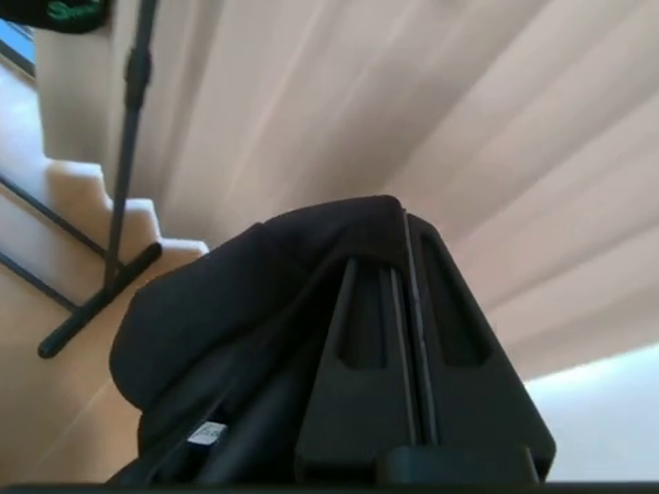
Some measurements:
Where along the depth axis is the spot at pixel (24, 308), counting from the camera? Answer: 44.0in from the camera.
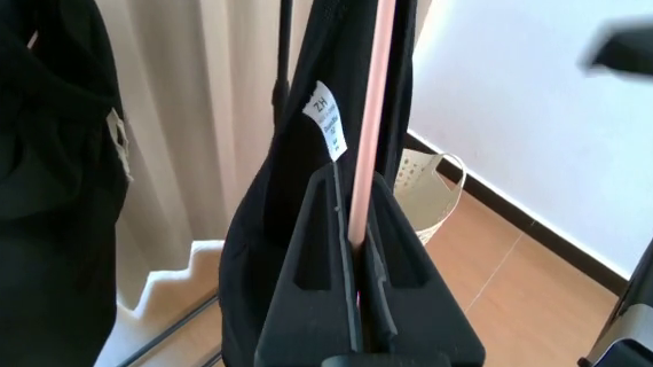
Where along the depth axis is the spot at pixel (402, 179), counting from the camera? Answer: 58.1in from the camera.
